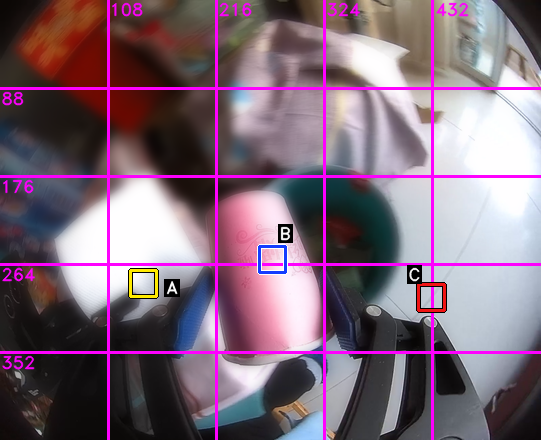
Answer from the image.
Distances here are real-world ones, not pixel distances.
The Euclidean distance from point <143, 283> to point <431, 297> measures 73.1 centimetres.
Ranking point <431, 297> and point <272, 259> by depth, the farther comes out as point <431, 297>.
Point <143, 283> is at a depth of 16.5 centimetres.
